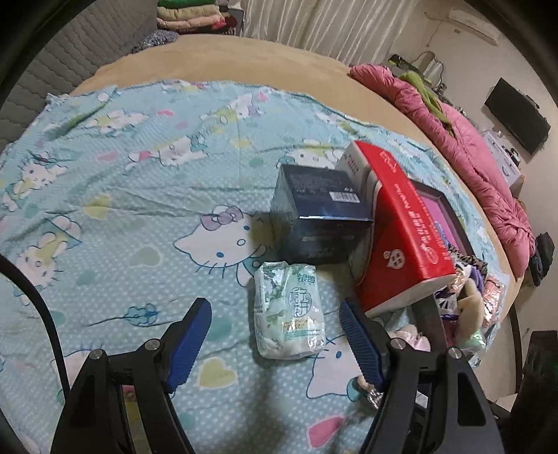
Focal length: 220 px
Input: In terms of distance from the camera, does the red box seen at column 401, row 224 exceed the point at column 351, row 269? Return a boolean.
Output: false
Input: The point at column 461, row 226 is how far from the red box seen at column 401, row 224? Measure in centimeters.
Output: 31.4 cm
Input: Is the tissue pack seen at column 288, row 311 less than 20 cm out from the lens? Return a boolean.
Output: true
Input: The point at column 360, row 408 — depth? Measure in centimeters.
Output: 14.2 cm
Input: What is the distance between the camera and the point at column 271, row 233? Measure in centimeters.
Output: 22.5 cm
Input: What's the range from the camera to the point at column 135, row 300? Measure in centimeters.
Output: 14.3 cm
